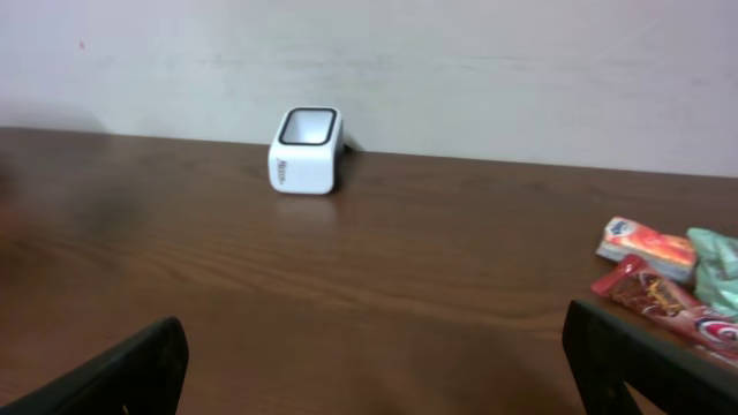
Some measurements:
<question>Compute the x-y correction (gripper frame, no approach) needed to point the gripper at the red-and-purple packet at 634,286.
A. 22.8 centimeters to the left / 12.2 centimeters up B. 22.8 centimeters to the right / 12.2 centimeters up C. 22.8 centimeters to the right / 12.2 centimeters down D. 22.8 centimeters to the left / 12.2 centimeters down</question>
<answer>C</answer>
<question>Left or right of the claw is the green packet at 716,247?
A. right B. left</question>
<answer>A</answer>
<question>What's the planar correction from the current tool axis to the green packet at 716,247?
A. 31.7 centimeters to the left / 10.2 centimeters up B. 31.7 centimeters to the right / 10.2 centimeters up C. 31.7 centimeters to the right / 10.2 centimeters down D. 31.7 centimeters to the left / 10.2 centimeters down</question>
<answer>C</answer>
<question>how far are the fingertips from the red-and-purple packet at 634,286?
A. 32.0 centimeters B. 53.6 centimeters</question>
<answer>A</answer>
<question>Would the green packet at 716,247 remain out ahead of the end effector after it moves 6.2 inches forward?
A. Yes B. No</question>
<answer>A</answer>
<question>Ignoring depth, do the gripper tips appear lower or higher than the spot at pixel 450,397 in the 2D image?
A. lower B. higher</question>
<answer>B</answer>
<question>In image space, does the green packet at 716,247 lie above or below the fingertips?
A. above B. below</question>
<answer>A</answer>
